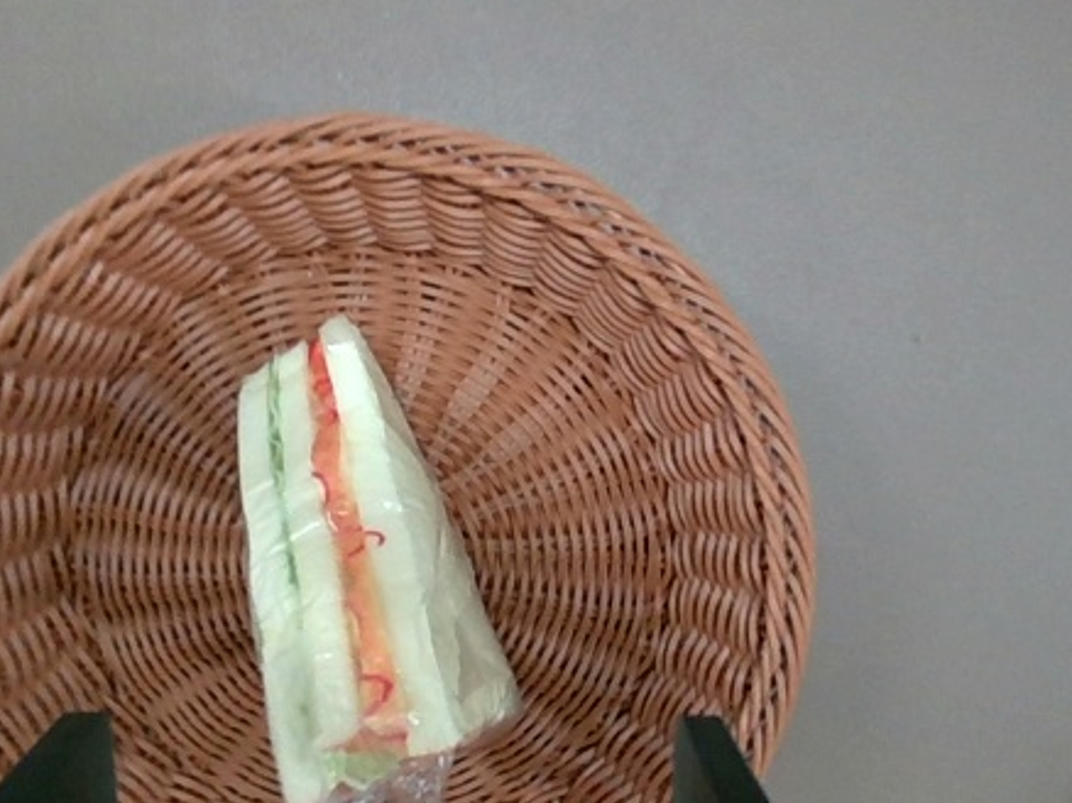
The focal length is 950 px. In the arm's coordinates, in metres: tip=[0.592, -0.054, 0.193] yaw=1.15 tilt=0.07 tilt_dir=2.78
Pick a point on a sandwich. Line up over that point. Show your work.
Sandwich: pixel (356, 574)
Where the gripper would land: (426, 590)
Error right in the image ≈ -0.019 m
Error up in the image ≈ 0.004 m
Image right, in the arm's axes = (cos(yaw), sin(yaw)) = (cos(1.15), sin(1.15)) = (0.408, 0.913)
Image up, in the arm's axes = (-sin(yaw), cos(yaw)) = (-0.913, 0.408)
Move = error right × image right + error up × image up = -0.019 × (0.408, 0.913) + 0.004 × (-0.913, 0.408) = (-0.011, -0.016) m
Target = tip + move = (0.592, -0.054) + (-0.011, -0.016) = (0.581, -0.070) m
Distance to move = √((-0.011)² + (-0.016)²) = 0.019 m
Already lined up (within 0.02 m)? 0.019 < 0.02, so yes
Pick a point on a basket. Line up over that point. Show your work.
Basket: pixel (662, 439)
Where the gripper would land: (426, 590)
Error right in the image ≈ 0.080 m
Error up in the image ≈ 0.030 m
Image right, in the arm's axes = (cos(yaw), sin(yaw)) = (cos(1.15), sin(1.15)) = (0.408, 0.913)
Image up, in the arm's axes = (-sin(yaw), cos(yaw)) = (-0.913, 0.408)
Move = error right × image right + error up × image up = 0.080 × (0.408, 0.913) + 0.030 × (-0.913, 0.408) = (0.005, 0.085) m
Target = tip + move = (0.592, -0.054) + (0.005, 0.085) = (0.597, 0.031) m
Distance to move = √(0.005² + 0.085²) = 0.085 m
Already lined up (within 0.02 m)? 0.085 ≥ 0.02, so no
